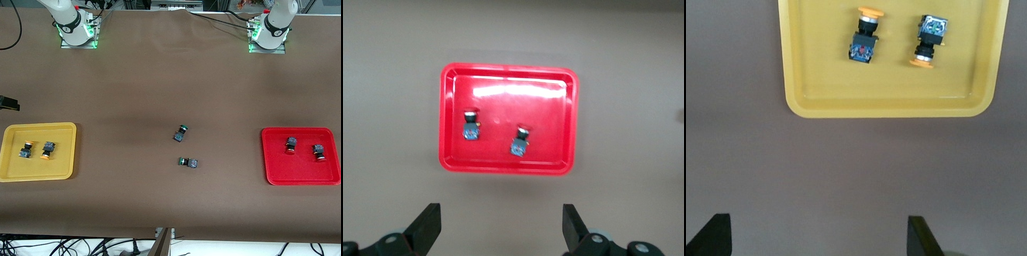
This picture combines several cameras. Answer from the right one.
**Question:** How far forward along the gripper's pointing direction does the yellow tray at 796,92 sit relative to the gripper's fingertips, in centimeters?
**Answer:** Close to 33.7 cm.

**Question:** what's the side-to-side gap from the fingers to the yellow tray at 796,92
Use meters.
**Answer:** Close to 0.061 m to the left.

